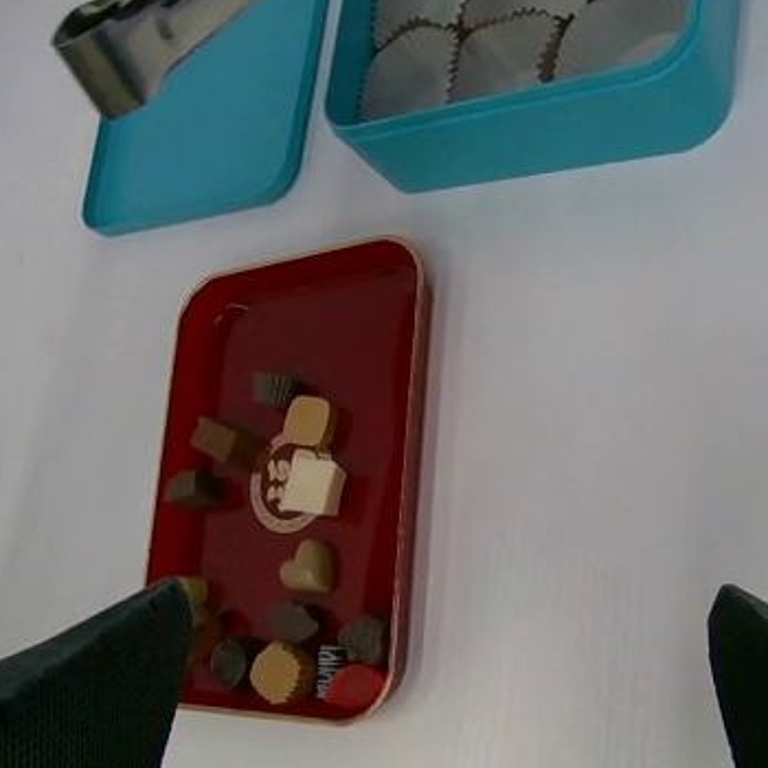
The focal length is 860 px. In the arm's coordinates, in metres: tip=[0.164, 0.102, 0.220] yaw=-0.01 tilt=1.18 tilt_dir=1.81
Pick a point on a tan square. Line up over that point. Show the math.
Tan square: pixel (310, 424)
Where the gripper would land: (734, 655)
Gap right in the image ≈ -0.200 m
Gap up in the image ≈ 0.118 m
Image right, in the arm's axes = (cos(yaw), sin(yaw)) = (cos(-0.01), sin(-0.01)) = (1.000, -0.010)
Image up, in the arm's axes = (-sin(yaw), cos(yaw)) = (0.010, 1.000)
Move = gap right × image right + gap up × image up = -0.200 × (1.000, -0.010) + 0.118 × (0.010, 1.000) = (-0.199, 0.120) m
Target = tip + move = (0.164, 0.102) + (-0.199, 0.120) = (-0.035, 0.222) m
Distance to move = √((-0.199)² + 0.120²) = 0.232 m
Already lined up (within 0.02 m)? 0.232 ≥ 0.02, so no
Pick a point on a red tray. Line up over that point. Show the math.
Red tray: pixel (334, 319)
Where the gripper would land: (734, 655)
Gap right in the image ≈ -0.198 m
Gap up in the image ≈ 0.180 m
Image right, in the arm's axes = (cos(yaw), sin(yaw)) = (cos(-0.01), sin(-0.01)) = (1.000, -0.010)
Image up, in the arm's axes = (-sin(yaw), cos(yaw)) = (0.010, 1.000)
Move = gap right × image right + gap up × image up = -0.198 × (1.000, -0.010) + 0.180 × (0.010, 1.000) = (-0.196, 0.182) m
Target = tip + move = (0.164, 0.102) + (-0.196, 0.182) = (-0.032, 0.284) m
Distance to move = √((-0.196)² + 0.182²) = 0.267 m
Already lined up (within 0.02 m)? 0.267 ≥ 0.02, so no
